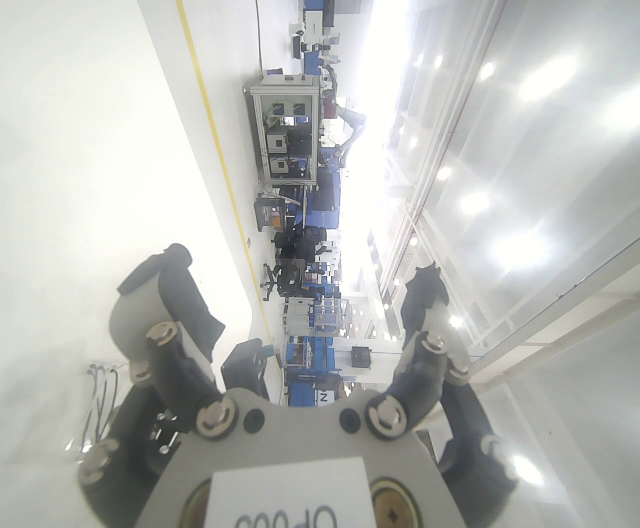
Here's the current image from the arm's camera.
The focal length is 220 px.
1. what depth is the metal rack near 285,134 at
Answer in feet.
9.5 ft
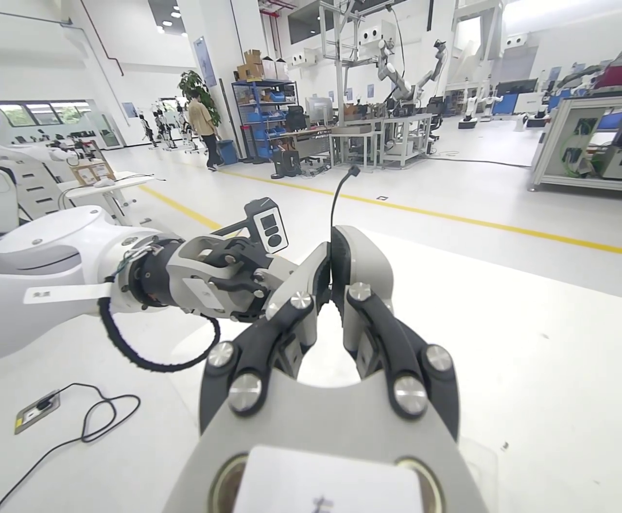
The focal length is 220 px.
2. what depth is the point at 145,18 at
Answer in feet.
16.1 ft
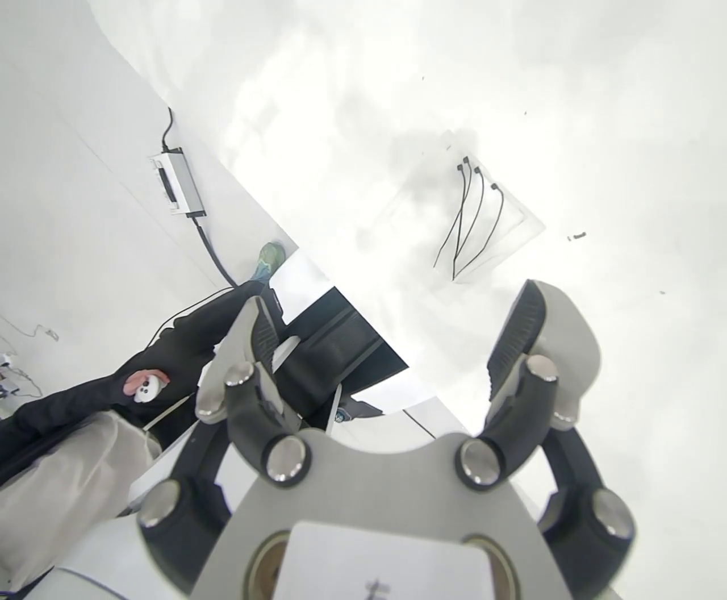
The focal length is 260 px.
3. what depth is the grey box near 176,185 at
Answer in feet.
3.7 ft
